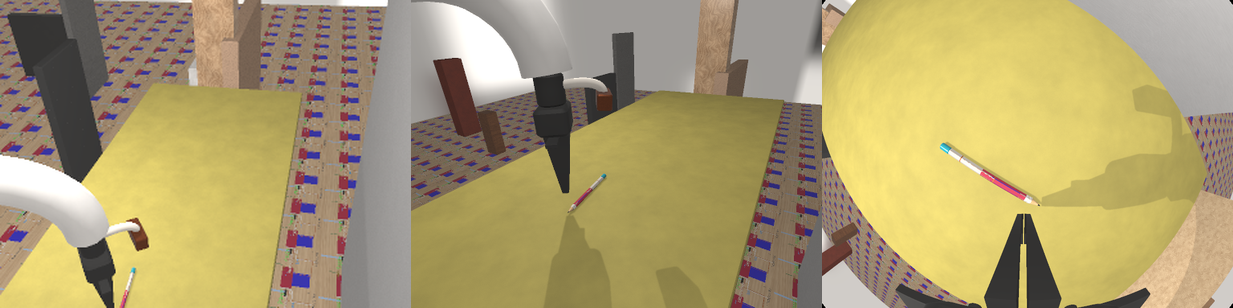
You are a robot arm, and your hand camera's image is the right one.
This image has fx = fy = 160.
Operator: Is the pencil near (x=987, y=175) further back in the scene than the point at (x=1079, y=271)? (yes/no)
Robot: no
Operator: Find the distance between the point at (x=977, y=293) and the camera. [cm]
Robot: 20 cm
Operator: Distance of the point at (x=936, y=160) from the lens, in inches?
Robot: 7 in
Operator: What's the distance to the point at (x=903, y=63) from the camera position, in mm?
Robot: 162 mm
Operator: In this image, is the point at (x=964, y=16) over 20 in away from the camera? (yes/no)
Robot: no
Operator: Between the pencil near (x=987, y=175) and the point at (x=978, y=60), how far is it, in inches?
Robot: 6 in
